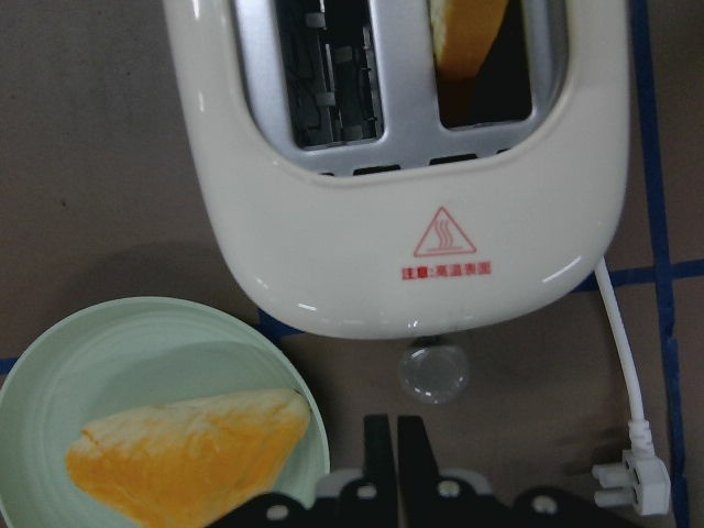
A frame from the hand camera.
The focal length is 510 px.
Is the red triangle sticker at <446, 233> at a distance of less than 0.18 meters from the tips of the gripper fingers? yes
